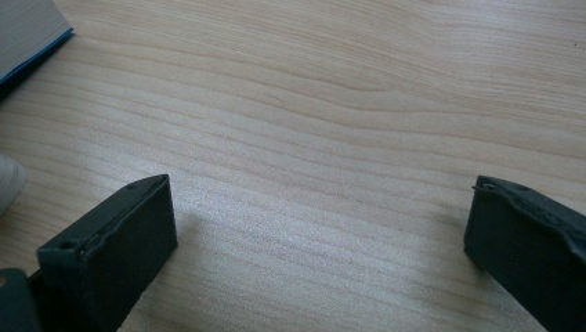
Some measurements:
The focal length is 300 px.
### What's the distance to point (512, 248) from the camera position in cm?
approx. 6.8 cm

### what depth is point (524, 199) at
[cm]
approx. 6.7 cm

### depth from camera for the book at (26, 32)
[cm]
approx. 11.9 cm

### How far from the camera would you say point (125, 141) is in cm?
approx. 11.2 cm

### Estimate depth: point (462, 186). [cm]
approx. 10.3 cm

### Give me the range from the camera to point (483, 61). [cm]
approx. 12.8 cm

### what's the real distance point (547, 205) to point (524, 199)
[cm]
approx. 0.4 cm

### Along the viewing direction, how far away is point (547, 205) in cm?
approx. 6.5 cm

